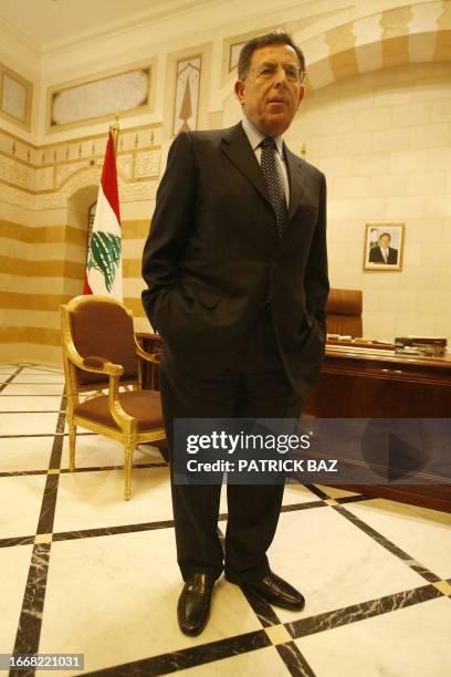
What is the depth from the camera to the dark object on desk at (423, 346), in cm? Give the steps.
Opposite edges: (394, 345), (446, 347)
True span across the view ≈ 36.5 cm
Apparent span = sqrt((446 - 394)^2 + (347 - 345)^2) = 52 px
Focal length ≈ 430 px
Depth = focal length * true span / apparent span = 430 * 36.5 / 52 = 301.8 cm
